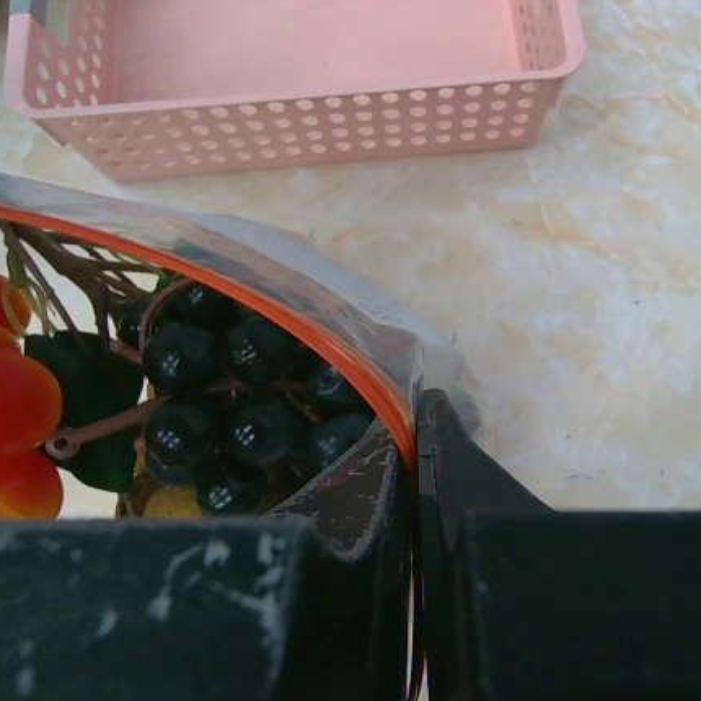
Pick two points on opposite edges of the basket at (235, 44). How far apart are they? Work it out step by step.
Real span ≈ 29.4 cm
Edges: (8, 49), (582, 49)
Span in pixels = 582 - 8 = 574 px
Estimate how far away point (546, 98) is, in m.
0.350
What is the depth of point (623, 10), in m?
0.440
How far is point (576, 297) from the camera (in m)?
0.377
